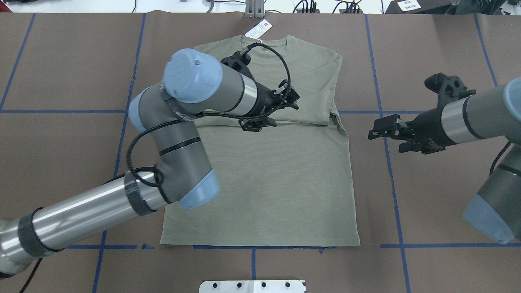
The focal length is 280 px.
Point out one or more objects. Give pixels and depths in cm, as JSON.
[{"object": "black labelled box", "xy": [401, 7], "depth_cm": 110.6}, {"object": "white paper hang tag", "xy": [261, 27], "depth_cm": 101.7}, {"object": "aluminium frame post", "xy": [255, 9], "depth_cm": 98.9}]
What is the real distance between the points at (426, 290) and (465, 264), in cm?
13.2
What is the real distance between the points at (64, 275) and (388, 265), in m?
0.838
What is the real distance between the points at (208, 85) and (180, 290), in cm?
55.9
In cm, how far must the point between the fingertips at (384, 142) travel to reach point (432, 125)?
16.3
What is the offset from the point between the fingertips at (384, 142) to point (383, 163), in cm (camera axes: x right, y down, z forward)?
6.8, 6.2, 16.9
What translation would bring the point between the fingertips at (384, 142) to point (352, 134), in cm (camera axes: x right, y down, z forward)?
-1.2, -2.5, 20.1
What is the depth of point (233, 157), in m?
0.844
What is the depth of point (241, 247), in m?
0.756
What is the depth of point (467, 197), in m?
0.813
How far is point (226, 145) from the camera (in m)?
0.856
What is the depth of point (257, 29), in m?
1.009
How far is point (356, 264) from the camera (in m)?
0.744
